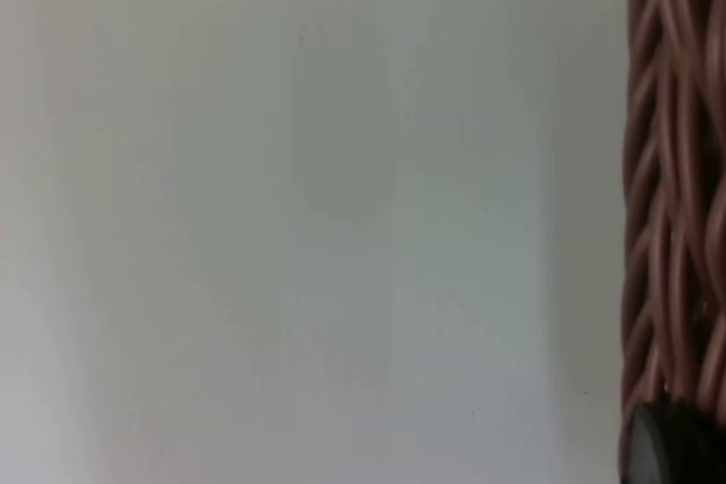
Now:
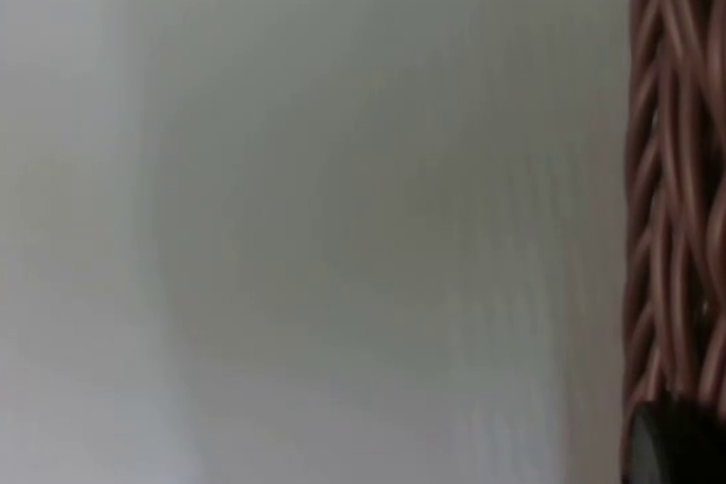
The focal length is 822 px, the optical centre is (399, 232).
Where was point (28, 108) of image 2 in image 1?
out of view
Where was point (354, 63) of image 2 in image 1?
out of view
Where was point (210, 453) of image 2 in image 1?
[297, 19]
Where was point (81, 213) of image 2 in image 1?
out of view
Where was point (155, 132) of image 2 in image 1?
out of view
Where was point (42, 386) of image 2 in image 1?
out of view
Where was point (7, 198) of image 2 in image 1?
out of view
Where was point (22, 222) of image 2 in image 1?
out of view
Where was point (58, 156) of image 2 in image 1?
out of view
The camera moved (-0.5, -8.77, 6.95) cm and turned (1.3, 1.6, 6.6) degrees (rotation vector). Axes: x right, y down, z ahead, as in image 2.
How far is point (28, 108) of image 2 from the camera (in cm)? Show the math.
Same point in image 1: out of view, so can't triangulate
Depth ≈ 13.5 cm
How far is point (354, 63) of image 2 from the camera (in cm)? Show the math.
Same point in image 1: out of view, so can't triangulate
Depth ≈ 15.7 cm
